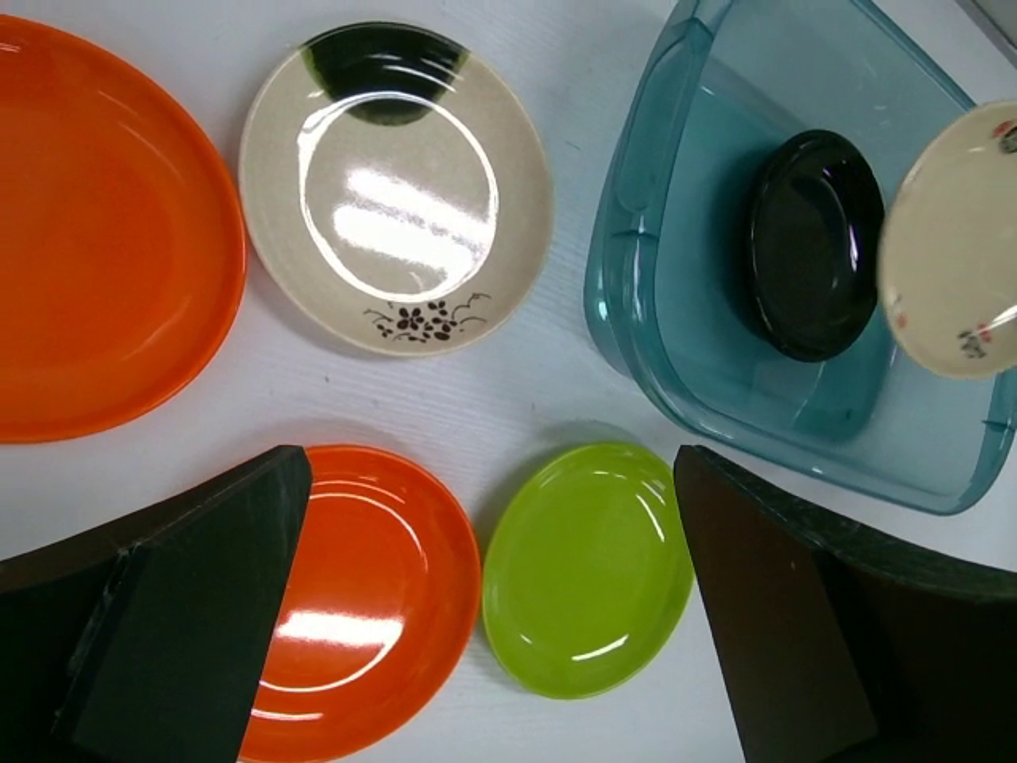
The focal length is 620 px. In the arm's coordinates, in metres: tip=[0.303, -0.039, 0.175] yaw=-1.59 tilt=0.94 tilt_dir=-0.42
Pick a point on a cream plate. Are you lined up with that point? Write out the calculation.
Cream plate: pixel (398, 197)
Where the gripper would land if lowered straight down: (338, 410)
Gap right in the image ≈ 0.028 m
Gap up in the image ≈ 0.102 m
Image right, in the arm's axes = (cos(yaw), sin(yaw)) = (cos(-1.59), sin(-1.59)) = (-0.019, -1.000)
Image up, in the arm's axes = (-sin(yaw), cos(yaw)) = (1.000, -0.019)
Move = gap right * image right + gap up * image up = 0.028 * (-0.019, -1.000) + 0.102 * (1.000, -0.019) = (0.101, -0.030) m
Goal = tip + move = (0.303, -0.039) + (0.101, -0.030) = (0.404, -0.069) m
Distance to move = sqrt(0.101^2 + (-0.030)^2) = 0.105 m
Lined up (within 0.02 m)? 0.105 >= 0.02, so no
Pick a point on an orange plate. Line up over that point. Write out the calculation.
Orange plate: pixel (121, 223)
Where the gripper would land if lowered straight down: (338, 410)
Gap right in the image ≈ -0.086 m
Gap up in the image ≈ 0.078 m
Image right, in the arm's axes = (cos(yaw), sin(yaw)) = (cos(-1.59), sin(-1.59)) = (-0.019, -1.000)
Image up, in the arm's axes = (-sin(yaw), cos(yaw)) = (1.000, -0.019)
Move = gap right * image right + gap up * image up = -0.086 * (-0.019, -1.000) + 0.078 * (1.000, -0.019) = (0.080, 0.085) m
Goal = tip + move = (0.303, -0.039) + (0.080, 0.085) = (0.383, 0.046) m
Distance to move = sqrt(0.080^2 + 0.085^2) = 0.117 m
Lined up already (within 0.02 m)? 0.117 >= 0.02, so no
